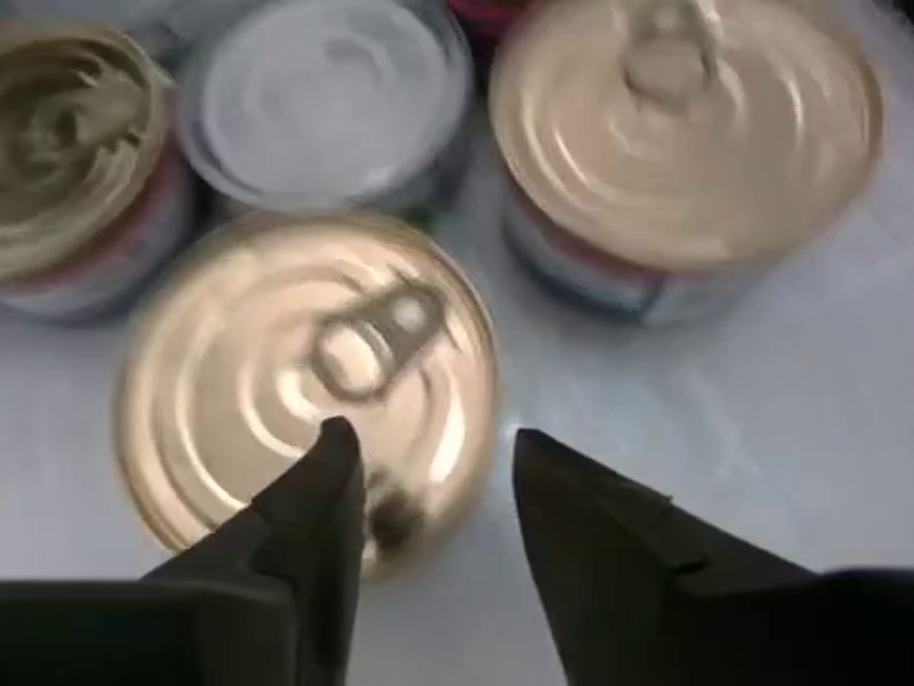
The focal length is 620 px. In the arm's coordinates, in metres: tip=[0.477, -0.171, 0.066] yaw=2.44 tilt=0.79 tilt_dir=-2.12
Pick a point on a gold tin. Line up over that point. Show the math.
Gold tin: at (311, 389)
Where the gripper would land: (445, 471)
Gap right in the picture ~ -0.028 m
Gap up in the picture ~ 0.018 m
Picture right, in the arm's axes = (cos(yaw), sin(yaw)) = (cos(2.44), sin(2.44)) = (-0.764, 0.645)
Picture up, in the arm's axes = (-sin(yaw), cos(yaw)) = (-0.645, -0.764)
Move = gap right * picture right + gap up * picture up = -0.028 * (-0.764, 0.645) + 0.018 * (-0.645, -0.764) = (0.010, -0.032) m
Target = tip + move = (0.477, -0.171) + (0.010, -0.032) = (0.487, -0.203) m
Length of the move = sqrt(0.010**2 + (-0.032)**2) = 0.034 m
Lined up to begin with (within 0.02 m)? 0.034 >= 0.02, so no
